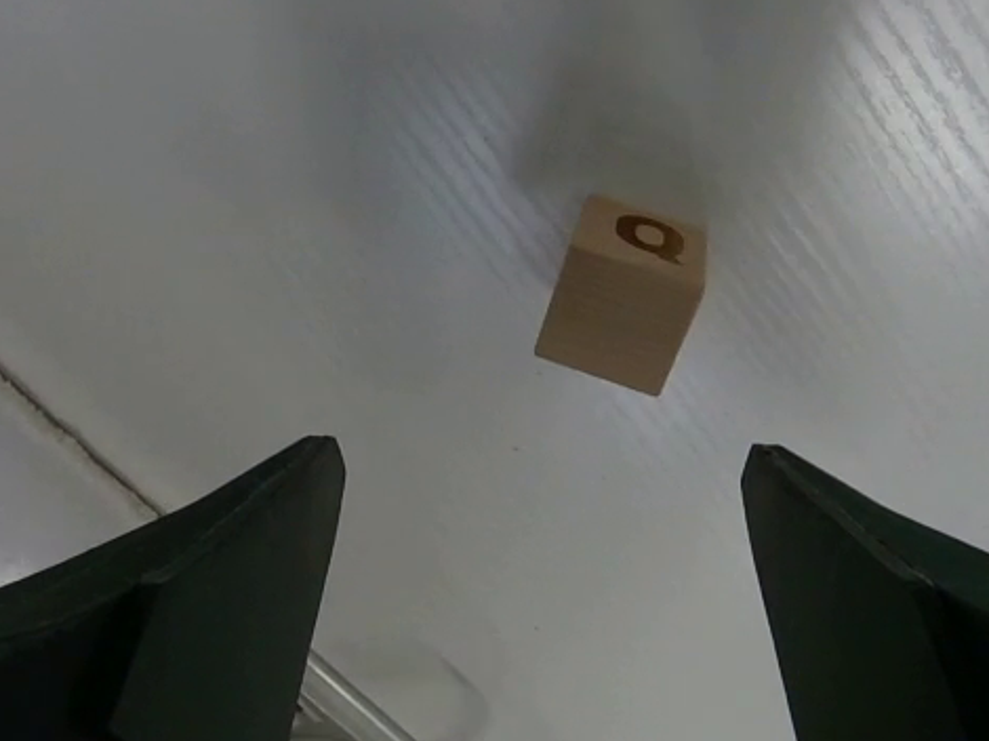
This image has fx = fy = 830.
required lateral move for the lettered block - right
the lettered block distance from lens - 0.173 m
